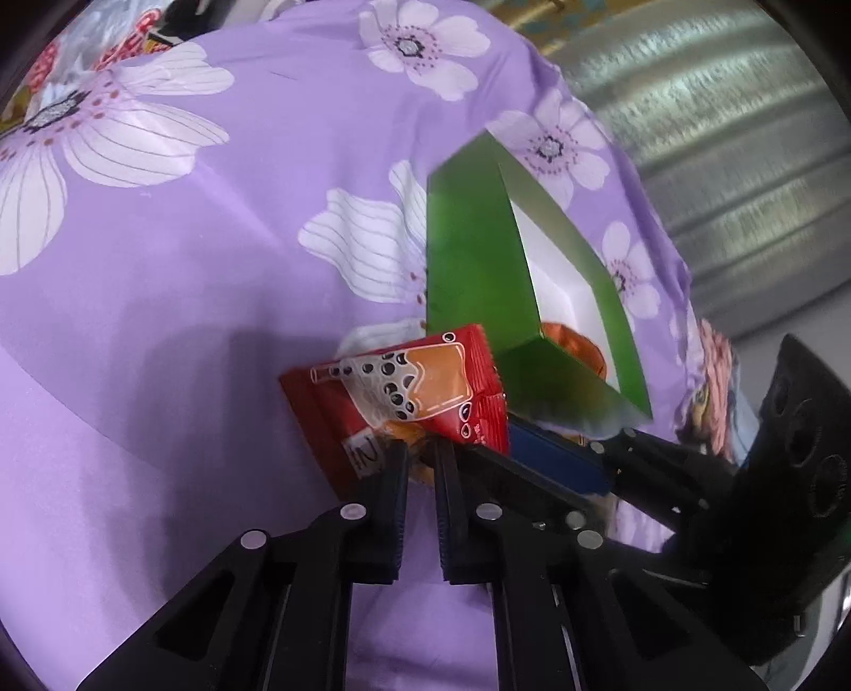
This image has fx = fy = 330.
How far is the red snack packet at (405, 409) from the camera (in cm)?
12.6
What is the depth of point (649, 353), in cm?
60.2
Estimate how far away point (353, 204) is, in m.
0.18
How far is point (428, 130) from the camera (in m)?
0.28
